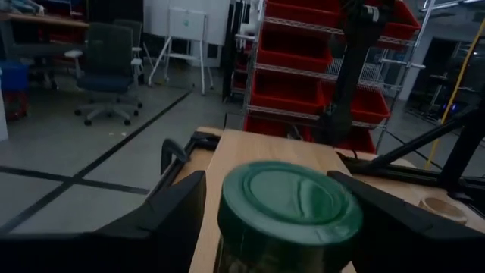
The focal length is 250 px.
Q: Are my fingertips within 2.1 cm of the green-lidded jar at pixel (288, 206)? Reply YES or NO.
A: NO
